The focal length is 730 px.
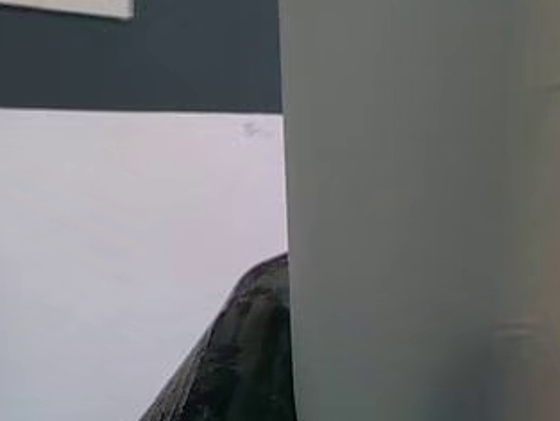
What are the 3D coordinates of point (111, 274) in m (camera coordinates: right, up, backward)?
(-0.139, -0.055, -0.634)

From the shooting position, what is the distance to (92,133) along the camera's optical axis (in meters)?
0.61

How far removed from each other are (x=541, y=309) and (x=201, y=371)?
0.03 metres

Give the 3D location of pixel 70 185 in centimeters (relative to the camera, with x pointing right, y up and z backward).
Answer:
(-16.4, 1.9, -60.9)

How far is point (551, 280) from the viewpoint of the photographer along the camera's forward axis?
0.05 metres

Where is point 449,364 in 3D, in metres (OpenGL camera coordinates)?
(0.013, -0.012, -0.055)

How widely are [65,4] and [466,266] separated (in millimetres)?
581

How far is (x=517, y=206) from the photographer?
0.174 ft

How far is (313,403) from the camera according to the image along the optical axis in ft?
0.20

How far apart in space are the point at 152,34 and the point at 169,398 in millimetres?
593

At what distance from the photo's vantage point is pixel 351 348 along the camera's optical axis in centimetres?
5.9

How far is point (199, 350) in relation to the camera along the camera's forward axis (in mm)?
70

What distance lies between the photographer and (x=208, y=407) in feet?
0.20

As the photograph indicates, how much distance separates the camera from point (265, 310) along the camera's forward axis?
0.07 metres

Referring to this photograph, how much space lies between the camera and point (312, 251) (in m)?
0.06
